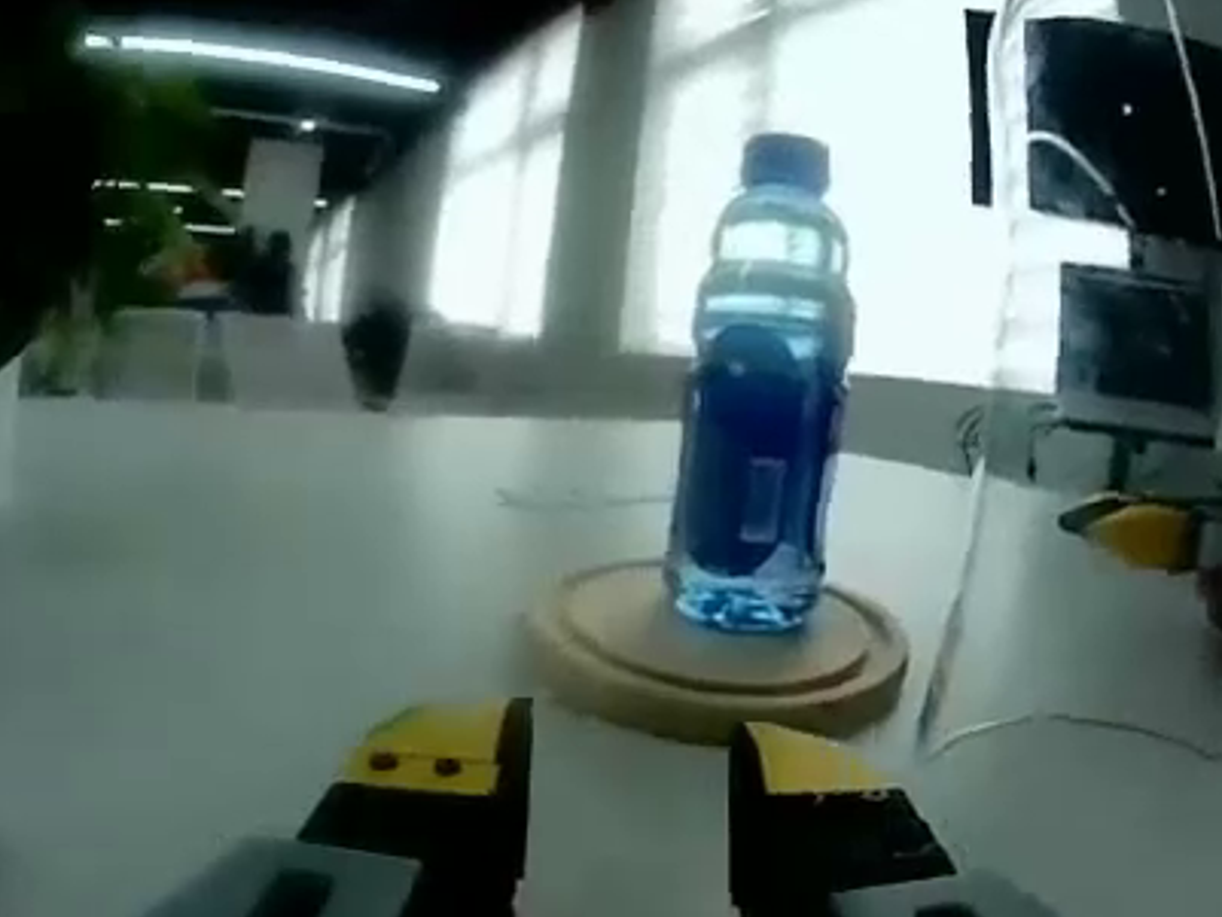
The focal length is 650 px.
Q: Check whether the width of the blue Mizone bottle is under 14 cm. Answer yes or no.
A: yes
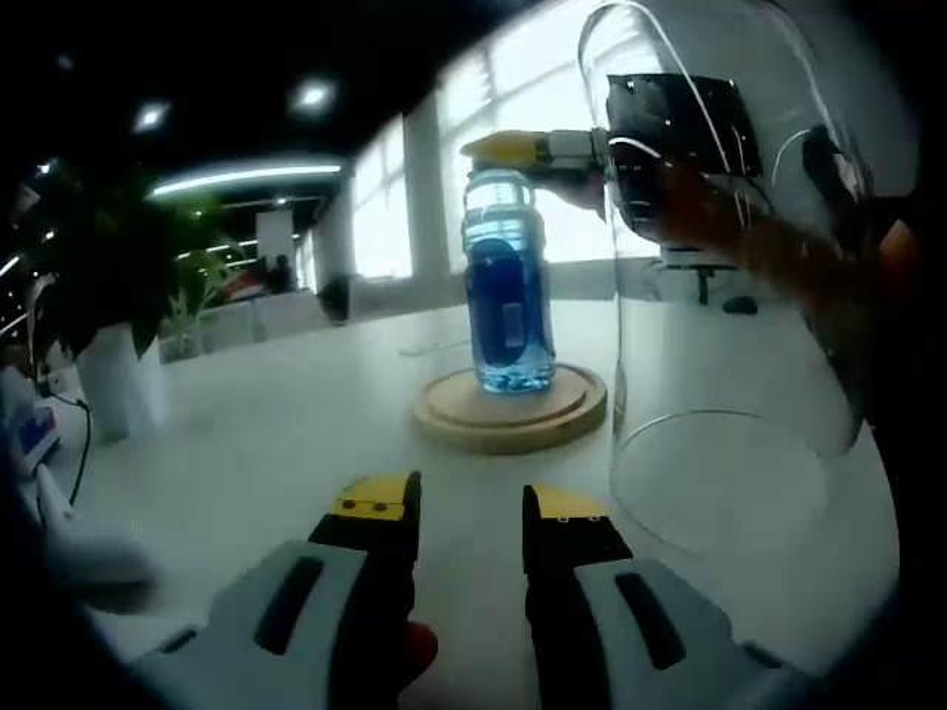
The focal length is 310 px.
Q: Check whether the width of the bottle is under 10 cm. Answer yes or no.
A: yes
